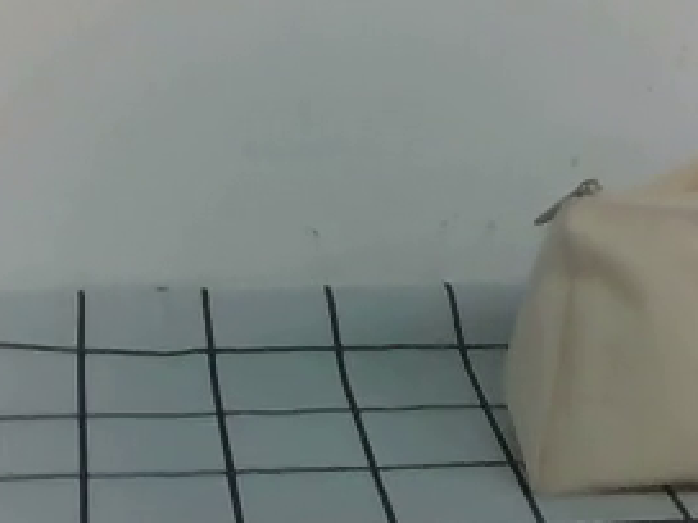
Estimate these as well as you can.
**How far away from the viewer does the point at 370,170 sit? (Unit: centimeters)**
60.3 centimeters

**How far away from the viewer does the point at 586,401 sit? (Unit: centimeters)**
48.9 centimeters

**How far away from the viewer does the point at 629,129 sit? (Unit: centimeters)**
62.1 centimeters

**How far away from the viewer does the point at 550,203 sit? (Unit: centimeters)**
62.6 centimeters

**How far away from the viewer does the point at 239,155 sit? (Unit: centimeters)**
58.9 centimeters

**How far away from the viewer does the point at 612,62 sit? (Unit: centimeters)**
60.8 centimeters

